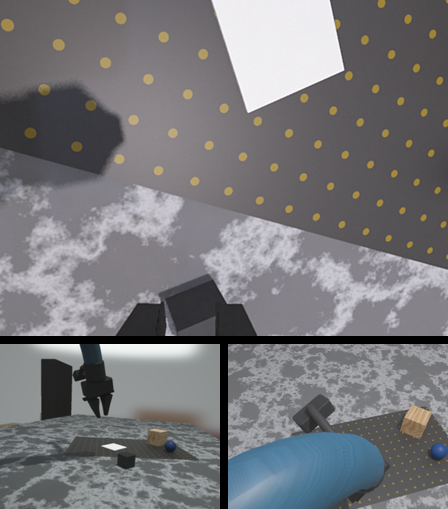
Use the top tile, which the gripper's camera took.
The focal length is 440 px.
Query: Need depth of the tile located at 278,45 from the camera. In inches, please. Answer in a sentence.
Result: In camera coordinates, the tile located at 278,45 has a depth of 9.5 inches.
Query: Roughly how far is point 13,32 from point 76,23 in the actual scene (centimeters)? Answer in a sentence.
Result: In the real scene, point 13,32 and point 76,23 are separated by 2.8 centimeters, point to point.
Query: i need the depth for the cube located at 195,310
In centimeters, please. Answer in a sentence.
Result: The estimated depth of the cube located at 195,310 from the camera is 25.6 centimeters.
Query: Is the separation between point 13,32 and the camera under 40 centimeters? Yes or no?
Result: yes
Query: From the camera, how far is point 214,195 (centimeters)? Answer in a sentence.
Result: Point 214,195 is at a depth of 26.0 centimeters.
